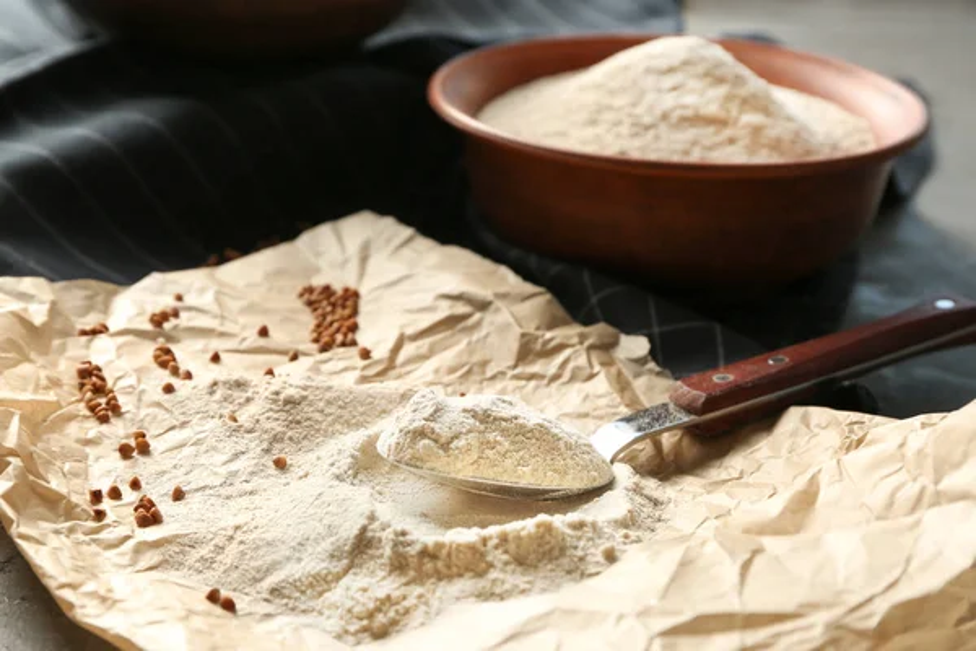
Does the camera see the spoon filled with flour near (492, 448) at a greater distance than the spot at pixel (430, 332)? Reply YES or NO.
NO
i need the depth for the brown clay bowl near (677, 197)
50.0 cm
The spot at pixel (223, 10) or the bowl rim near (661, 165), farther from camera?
The spot at pixel (223, 10)
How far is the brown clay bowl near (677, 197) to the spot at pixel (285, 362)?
13.9 cm
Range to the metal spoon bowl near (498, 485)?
41.1 cm
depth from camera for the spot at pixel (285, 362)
49.0 cm
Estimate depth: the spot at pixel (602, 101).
53.2 cm
